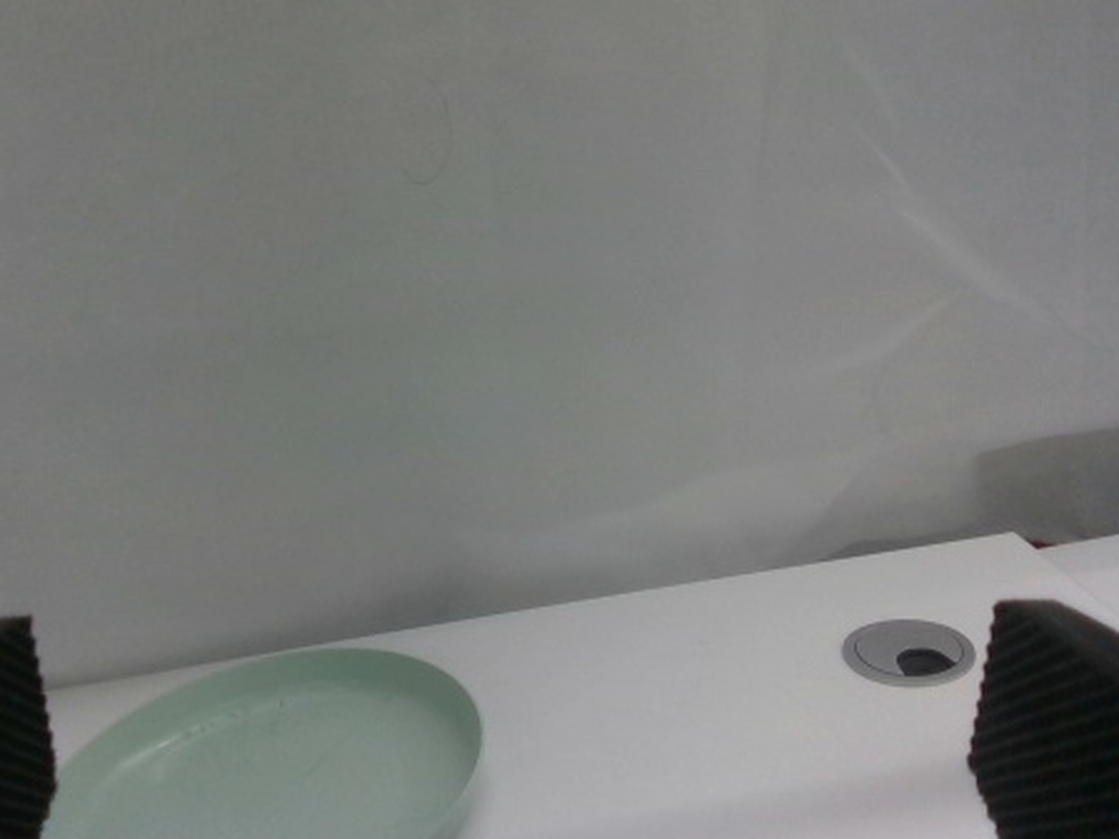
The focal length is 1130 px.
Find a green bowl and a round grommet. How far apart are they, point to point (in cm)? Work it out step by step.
Green bowl: at (276, 740), depth ≈ 51.5 cm
Round grommet: at (910, 652), depth ≈ 51.0 cm
Difference across the image ≈ 28.9 cm
Depth difference = 51.5 - 51.0 = 0.5 cm
Straight-line distance = sqrt(difference across the image^2 + depth difference^2) = sqrt(28.9^2 + 0.5^2) = 28.9 cm
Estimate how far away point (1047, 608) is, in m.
0.113
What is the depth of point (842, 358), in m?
0.628
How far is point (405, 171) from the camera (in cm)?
56.6
